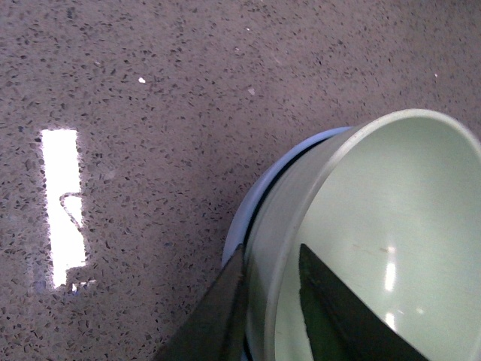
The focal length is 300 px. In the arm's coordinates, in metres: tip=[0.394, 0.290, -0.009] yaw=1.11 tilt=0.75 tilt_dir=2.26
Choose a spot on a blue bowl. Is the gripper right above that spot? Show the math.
Blue bowl: at (255, 204)
Going straight down, the gripper lands at: (264, 251)
Gap right in the picture: about 0.001 m
Gap up in the picture: about 0.016 m
Picture right, in the arm's axes = (cos(yaw), sin(yaw)) = (cos(1.11), sin(1.11)) = (0.445, 0.896)
Picture up, in the arm's axes = (-sin(yaw), cos(yaw)) = (-0.896, 0.445)
Move = gap right * picture right + gap up * picture up = 0.001 * (0.445, 0.896) + 0.016 * (-0.896, 0.445) = (-0.014, 0.008) m
New position = tip + move = (0.394, 0.290) + (-0.014, 0.008) = (0.380, 0.298) m
Length of the move = sqrt((-0.014)^2 + 0.008^2) = 0.016 m
Lined up (within 0.02 m)? 0.016 < 0.02, so yes
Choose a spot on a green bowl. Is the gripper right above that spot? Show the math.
Green bowl: at (391, 226)
Going straight down, the gripper lands at: (264, 251)
Gap right in the picture: about 0.096 m
Gap up in the picture: about 0.010 m
Picture right, in the arm's axes = (cos(yaw), sin(yaw)) = (cos(1.11), sin(1.11)) = (0.445, 0.896)
Picture up, in the arm's axes = (-sin(yaw), cos(yaw)) = (-0.896, 0.445)
Move = gap right * picture right + gap up * picture up = 0.096 * (0.445, 0.896) + 0.010 * (-0.896, 0.445) = (0.034, 0.090) m
New position = tip + move = (0.394, 0.290) + (0.034, 0.090) = (0.428, 0.380) m
Length of the move = sqrt(0.034^2 + 0.090^2) = 0.096 m
Lined up (within 0.02 m)? 0.096 >= 0.02, so no
